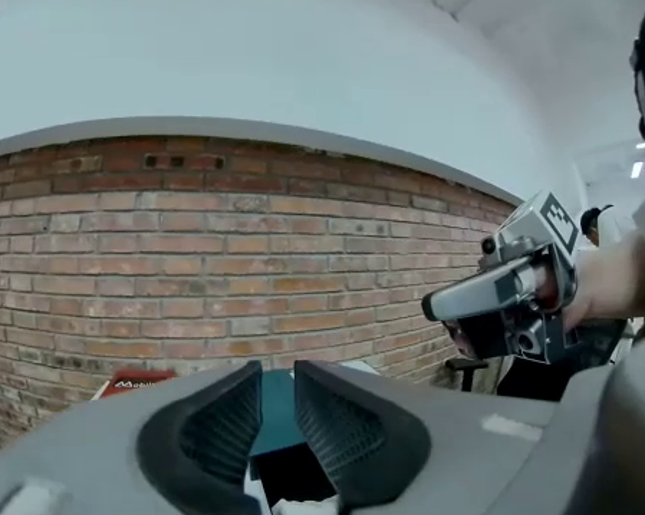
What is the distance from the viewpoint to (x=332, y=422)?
76 millimetres

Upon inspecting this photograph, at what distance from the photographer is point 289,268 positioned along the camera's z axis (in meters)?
0.625

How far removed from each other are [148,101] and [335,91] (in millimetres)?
489

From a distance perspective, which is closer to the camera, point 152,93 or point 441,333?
point 152,93

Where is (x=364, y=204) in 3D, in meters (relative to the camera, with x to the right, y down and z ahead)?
(0.144, -0.180, 0.742)

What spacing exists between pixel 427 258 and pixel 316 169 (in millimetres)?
567

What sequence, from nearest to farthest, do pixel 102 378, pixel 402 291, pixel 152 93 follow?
pixel 152 93 < pixel 102 378 < pixel 402 291

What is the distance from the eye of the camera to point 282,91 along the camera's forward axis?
0.468 metres

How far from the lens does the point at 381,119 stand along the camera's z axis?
1.974 ft

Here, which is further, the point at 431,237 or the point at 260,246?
the point at 431,237

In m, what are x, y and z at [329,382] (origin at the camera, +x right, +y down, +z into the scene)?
(0.005, 0.052, 0.084)

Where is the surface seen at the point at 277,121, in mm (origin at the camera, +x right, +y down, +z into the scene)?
(-95, -331, 465)

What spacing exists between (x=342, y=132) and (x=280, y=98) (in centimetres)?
18.3

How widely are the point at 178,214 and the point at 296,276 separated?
1.242 feet

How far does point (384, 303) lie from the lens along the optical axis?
77.9 centimetres

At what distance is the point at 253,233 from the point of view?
0.579 meters

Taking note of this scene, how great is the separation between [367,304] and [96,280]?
2.748 ft

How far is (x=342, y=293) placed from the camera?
703 mm

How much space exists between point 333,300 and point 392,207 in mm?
405

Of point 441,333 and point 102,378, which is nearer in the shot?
point 102,378

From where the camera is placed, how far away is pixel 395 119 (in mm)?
628

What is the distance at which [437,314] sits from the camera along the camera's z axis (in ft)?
0.582

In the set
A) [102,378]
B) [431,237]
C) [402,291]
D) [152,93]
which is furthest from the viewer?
[431,237]
